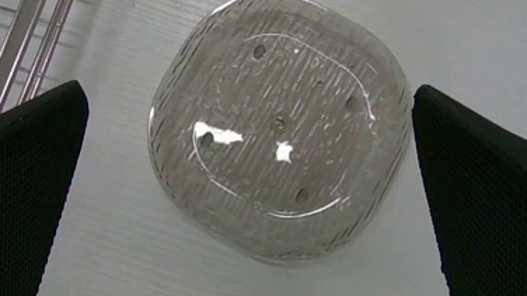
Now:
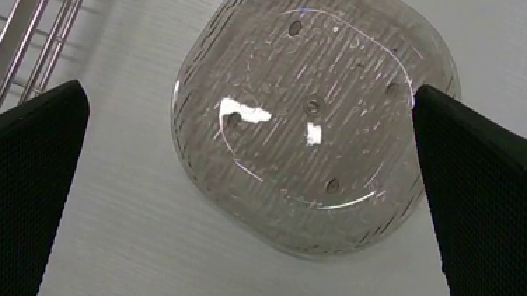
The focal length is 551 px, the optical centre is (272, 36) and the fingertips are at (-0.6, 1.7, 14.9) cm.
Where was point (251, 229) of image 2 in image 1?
[228, 240]
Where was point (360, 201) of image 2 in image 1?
[328, 207]
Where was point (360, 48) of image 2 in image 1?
[320, 67]
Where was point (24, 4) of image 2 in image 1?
[12, 41]
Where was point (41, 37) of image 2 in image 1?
[23, 73]
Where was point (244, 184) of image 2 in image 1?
[219, 199]
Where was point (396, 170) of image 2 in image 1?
[358, 177]
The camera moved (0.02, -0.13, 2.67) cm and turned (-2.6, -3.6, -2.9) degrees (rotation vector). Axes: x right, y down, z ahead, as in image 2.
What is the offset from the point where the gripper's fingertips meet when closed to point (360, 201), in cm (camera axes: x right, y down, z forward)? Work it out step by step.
In image 1: (328, 207)
Lens distortion: small
Without the rotation = (328, 207) rotated by (2.6, 3.6, 2.9) degrees = (354, 185)
Disparity in y = 185 - 201 = -16 px
Pixels from centre = 185 - 36 = 149 px
Depth = (focal length * move down - pixels from centre * move ahead) / disparity = (551 * (-0.13) - 149 * 2.67) / (-16) = (-71.63 - 397.83) / (-16) = -469.46 / (-16) = 29.3 cm
Right of the camera = (x - centre x) * depth / focal length = (360 - 272) * 29.3 / 551 = 4.7 cm
Down from the camera = (y - centre y) * depth / focal length = (201 - 36) * 29.3 / 551 = 8.8 cm
From the fingertips = (right, down, depth) - fingertips = (4.7, 8.8, 29.3) - (-0.6, 1.7, 14.9) = (5.3, 7.1, 14.4) cm
If I closed now, would that point be between the fingertips? no
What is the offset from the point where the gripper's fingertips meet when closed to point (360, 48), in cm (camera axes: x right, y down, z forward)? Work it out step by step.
In image 1: (320, 67)
Lens distortion: small
Without the rotation = (320, 67) rotated by (2.6, 3.6, 2.9) degrees = (354, 45)
Disparity in x = 354 - 360 = -6 px, too small to triangulate
Estimated depth ≈ 31.7 cm
Right of the camera = (x - centre x) * depth / focal length = (360 - 272) * 31.7 / 551 = 5.1 cm
Down from the camera = (y - centre y) * depth / focal length = (48 - 36) * 31.7 / 551 = 0.7 cm
From the fingertips = (right, down, depth) - fingertips = (5.1, 0.7, 31.7) - (-0.6, 1.7, 14.9) = (5.7, -1.0, 16.8) cm
If I closed now, would that point be between the fingertips? no
